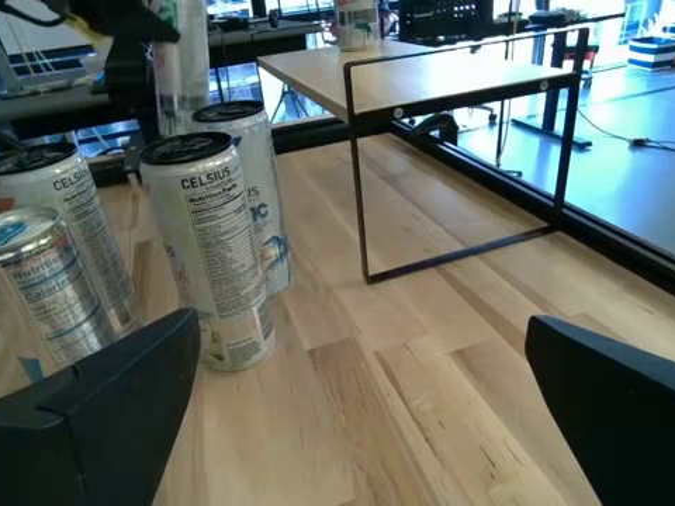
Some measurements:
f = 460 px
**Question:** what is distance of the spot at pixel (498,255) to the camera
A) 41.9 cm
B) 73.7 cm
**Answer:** A) 41.9 cm

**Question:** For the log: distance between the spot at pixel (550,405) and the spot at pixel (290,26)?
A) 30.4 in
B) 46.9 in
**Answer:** B) 46.9 in

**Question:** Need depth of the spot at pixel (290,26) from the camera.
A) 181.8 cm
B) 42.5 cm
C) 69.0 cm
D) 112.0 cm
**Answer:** D) 112.0 cm

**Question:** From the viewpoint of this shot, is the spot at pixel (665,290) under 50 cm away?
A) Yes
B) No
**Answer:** A) Yes

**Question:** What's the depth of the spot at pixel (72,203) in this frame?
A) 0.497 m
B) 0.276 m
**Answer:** B) 0.276 m

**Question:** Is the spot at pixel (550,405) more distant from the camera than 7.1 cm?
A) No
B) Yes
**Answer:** B) Yes

